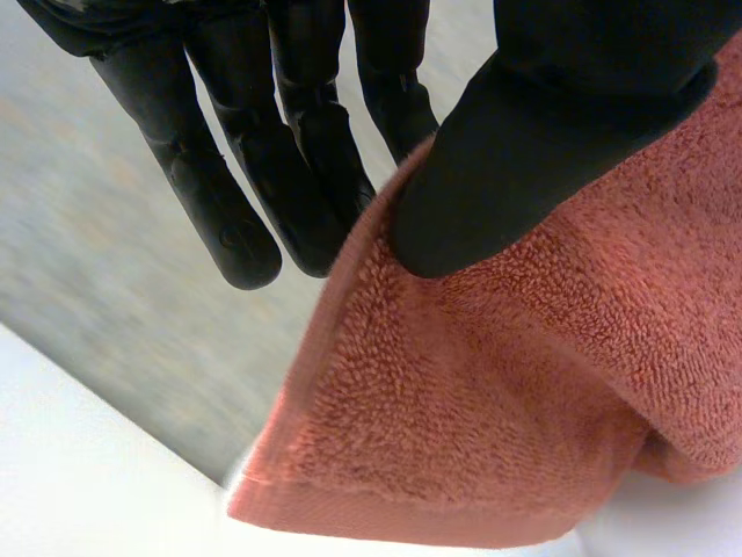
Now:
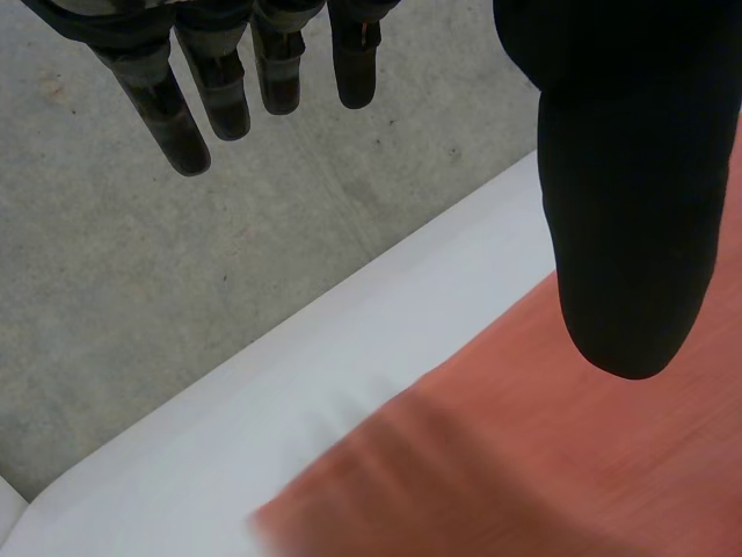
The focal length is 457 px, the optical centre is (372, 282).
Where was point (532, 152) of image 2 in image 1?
hidden
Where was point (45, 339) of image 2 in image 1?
[200, 361]
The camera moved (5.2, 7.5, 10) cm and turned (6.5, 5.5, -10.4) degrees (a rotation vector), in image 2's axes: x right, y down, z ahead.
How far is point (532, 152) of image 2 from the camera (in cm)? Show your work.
Same point in image 1: hidden, so can't triangulate
Depth ≈ 81.3 cm
